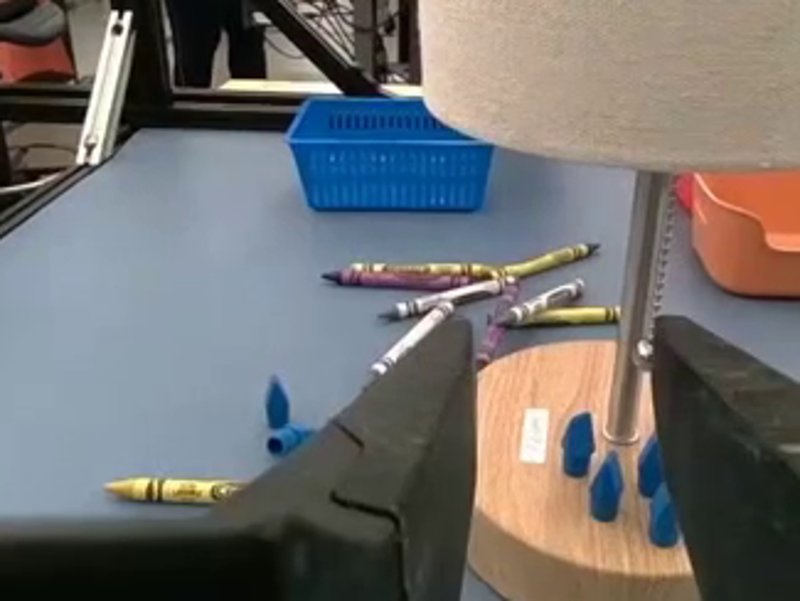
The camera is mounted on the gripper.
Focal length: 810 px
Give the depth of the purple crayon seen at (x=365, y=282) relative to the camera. About 48.3 centimeters.
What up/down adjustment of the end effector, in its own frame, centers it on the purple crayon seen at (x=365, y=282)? 14.0 centimeters down.
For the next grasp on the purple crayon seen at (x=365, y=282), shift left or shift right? Left.
